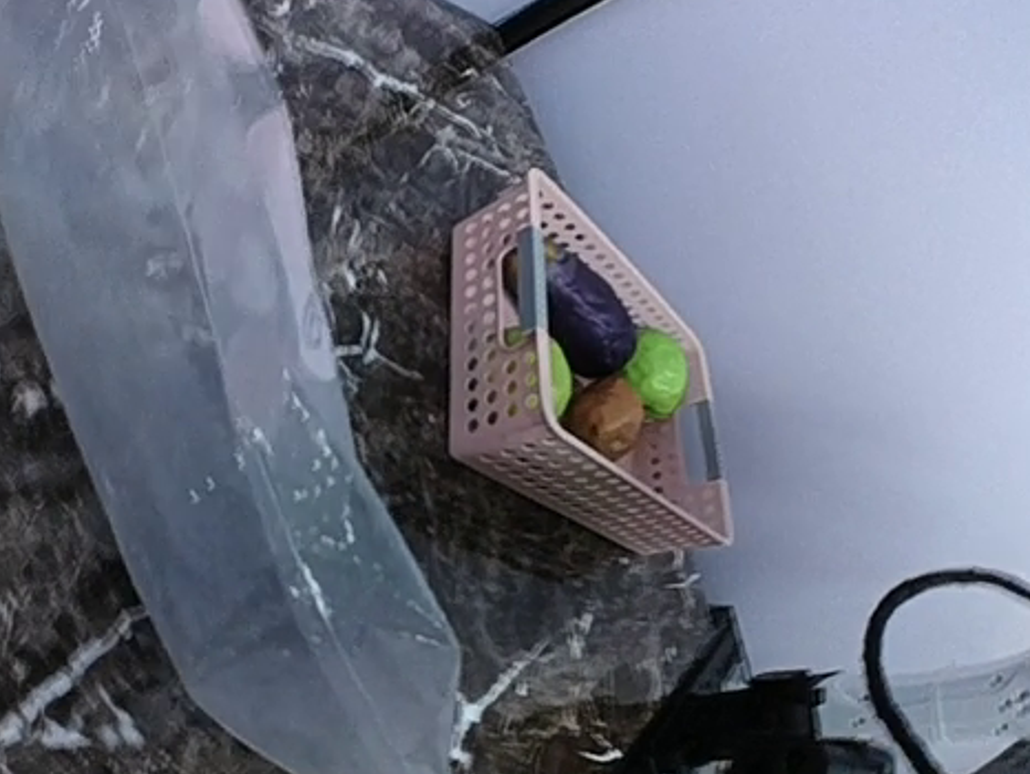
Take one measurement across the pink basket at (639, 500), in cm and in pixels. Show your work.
Real size ≈ 25.7 cm
Edge pixels: (558, 188), (596, 531)
Size in pixels = √((596 − 558)² + (531 − 188)²) = 345 px
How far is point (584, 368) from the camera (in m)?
0.59
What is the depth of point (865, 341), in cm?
67.2
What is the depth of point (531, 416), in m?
0.43
